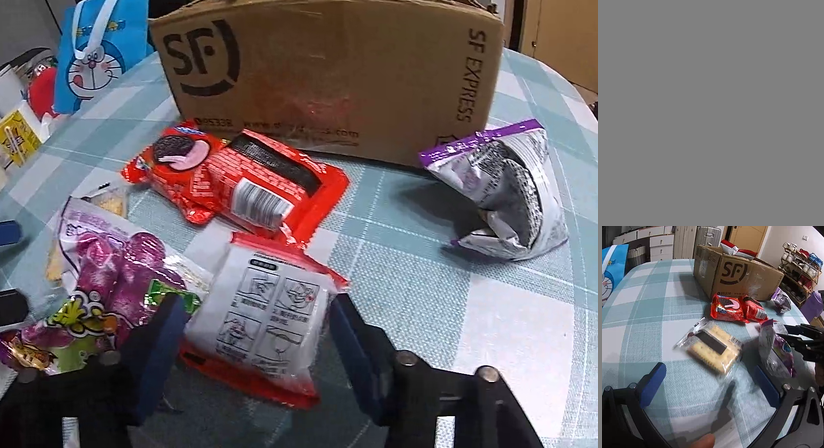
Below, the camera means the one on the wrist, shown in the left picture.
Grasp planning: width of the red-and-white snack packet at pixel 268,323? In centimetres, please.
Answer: It's about 5.2 cm across.
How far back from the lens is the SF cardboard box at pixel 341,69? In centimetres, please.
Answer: It's 14.6 cm away.
